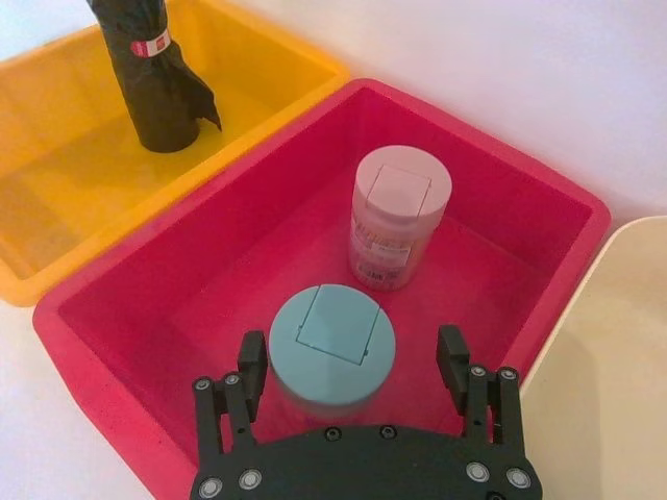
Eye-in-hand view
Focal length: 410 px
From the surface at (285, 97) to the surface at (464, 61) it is 145 millimeters.
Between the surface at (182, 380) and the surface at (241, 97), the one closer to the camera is the surface at (182, 380).
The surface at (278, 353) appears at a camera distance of 162 millimeters.
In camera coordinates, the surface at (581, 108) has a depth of 230 millimeters.
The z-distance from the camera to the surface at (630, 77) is 206 millimeters.
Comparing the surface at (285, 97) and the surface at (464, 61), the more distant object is the surface at (285, 97).
